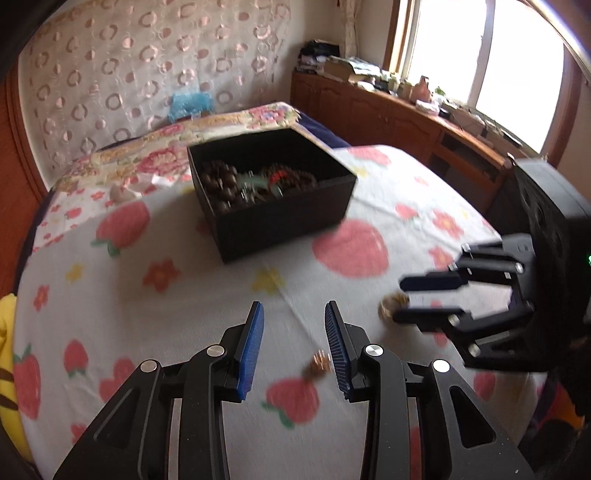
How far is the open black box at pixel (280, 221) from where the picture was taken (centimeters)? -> 17.8 cm.
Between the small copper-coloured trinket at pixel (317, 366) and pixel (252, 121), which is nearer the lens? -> The small copper-coloured trinket at pixel (317, 366).
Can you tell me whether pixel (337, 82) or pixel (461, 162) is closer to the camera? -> Pixel (461, 162).
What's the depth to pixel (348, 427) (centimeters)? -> 11.1 cm.
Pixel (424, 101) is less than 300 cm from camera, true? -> Yep.
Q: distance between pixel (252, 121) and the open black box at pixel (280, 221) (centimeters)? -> 117.7 cm.
